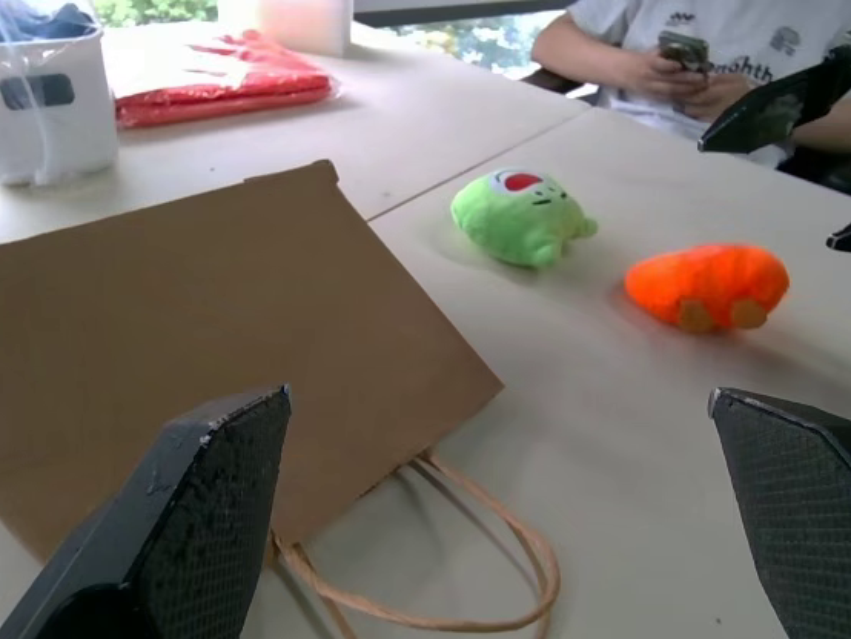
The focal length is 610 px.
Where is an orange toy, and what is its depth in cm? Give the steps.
Pixel: (707, 288)
Edge pixels: (631, 295), (788, 281)
Span in pixels = √((788 − 631)² + (295 − 281)²) = 158 px
Actual span ≈ 9.5 cm
Depth = focal length × actual span ÷ span in pixels = 610 × 9.5 ÷ 158 = 36.7 cm
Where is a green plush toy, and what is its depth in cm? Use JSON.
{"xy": [516, 214], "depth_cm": 39.9}
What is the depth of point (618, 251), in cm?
45.7
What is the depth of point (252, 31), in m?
0.65
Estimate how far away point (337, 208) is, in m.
0.31
